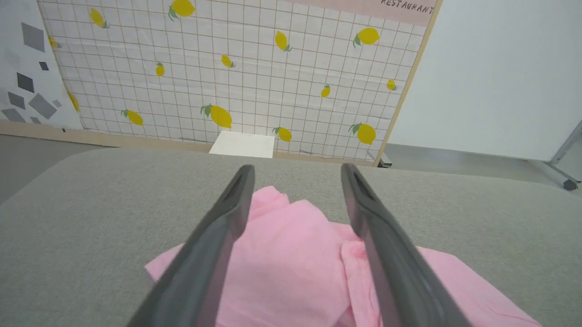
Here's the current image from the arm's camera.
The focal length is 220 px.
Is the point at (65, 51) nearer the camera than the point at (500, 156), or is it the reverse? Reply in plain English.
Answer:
The point at (65, 51) sits closer.
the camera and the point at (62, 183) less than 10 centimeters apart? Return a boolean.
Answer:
false
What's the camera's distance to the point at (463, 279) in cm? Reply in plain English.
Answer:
The point at (463, 279) sits about 20.9 centimeters away.
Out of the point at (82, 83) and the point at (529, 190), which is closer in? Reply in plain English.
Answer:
Should be the point at (529, 190).
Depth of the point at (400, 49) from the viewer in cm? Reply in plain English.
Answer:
Estimated at 73.2 centimeters.
